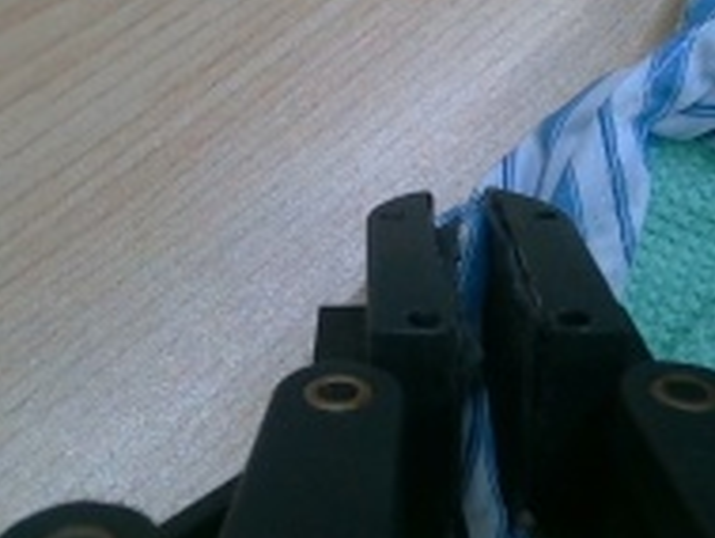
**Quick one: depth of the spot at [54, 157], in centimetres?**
11.6 centimetres.

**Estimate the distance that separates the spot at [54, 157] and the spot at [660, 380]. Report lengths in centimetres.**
8.7 centimetres.

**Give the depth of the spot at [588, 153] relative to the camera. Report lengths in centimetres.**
9.1 centimetres.

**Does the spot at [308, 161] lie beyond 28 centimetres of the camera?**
No.

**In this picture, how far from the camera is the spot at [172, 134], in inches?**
4.6 inches.

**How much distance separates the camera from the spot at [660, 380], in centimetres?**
7.0 centimetres.

